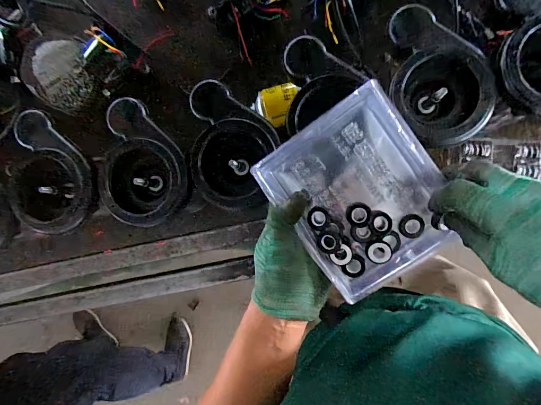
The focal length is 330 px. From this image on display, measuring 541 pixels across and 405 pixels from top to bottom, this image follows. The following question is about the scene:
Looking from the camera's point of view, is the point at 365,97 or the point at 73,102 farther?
the point at 73,102

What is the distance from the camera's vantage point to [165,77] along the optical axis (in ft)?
2.047

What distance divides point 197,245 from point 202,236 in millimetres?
21

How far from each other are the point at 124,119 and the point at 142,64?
0.716ft

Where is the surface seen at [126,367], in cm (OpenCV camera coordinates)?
(-54.8, 62.7, 124.4)

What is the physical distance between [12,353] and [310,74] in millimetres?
1295

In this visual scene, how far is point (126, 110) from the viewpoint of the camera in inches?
17.00

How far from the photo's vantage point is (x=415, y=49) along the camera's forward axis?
1.267 ft

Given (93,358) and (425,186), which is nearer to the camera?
(425,186)

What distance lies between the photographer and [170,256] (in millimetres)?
607

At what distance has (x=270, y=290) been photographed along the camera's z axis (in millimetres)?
314

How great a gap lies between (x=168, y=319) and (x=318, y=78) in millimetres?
1295

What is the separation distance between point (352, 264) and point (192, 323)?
1265 millimetres

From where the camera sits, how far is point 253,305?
33.9 cm

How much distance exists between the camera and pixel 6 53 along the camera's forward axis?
23.51 inches

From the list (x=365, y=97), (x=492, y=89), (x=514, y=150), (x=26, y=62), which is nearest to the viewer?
(x=365, y=97)

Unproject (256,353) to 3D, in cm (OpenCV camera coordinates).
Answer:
(-1.4, 15.6, 33.7)

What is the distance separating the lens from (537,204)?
22.7cm

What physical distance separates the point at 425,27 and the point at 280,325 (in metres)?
0.377

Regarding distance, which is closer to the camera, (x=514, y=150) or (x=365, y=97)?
(x=365, y=97)

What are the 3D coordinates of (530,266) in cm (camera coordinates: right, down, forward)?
(18.3, 4.5, 23.0)

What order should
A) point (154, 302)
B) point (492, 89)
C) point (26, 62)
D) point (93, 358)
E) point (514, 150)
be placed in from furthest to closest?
point (154, 302), point (93, 358), point (26, 62), point (514, 150), point (492, 89)

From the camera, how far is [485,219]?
24.9 centimetres
